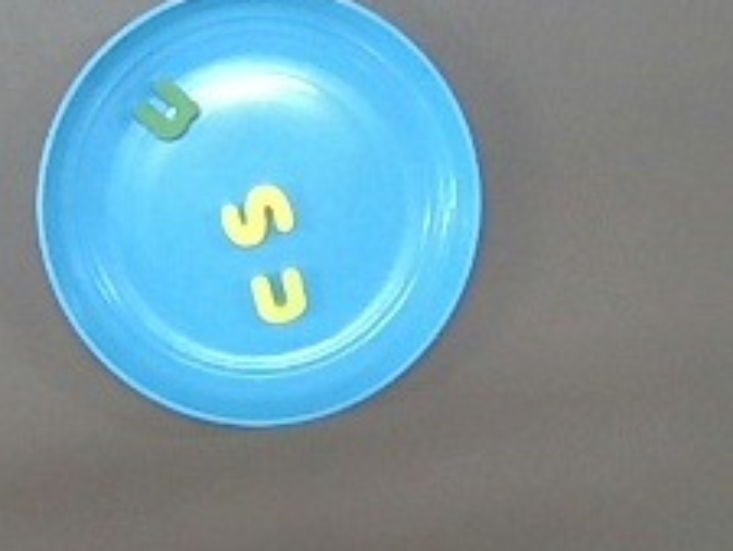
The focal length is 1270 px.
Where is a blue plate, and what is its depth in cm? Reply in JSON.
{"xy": [258, 174], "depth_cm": 57.7}
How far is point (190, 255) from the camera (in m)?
0.58
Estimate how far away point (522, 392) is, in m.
0.60
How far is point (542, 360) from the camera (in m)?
0.60
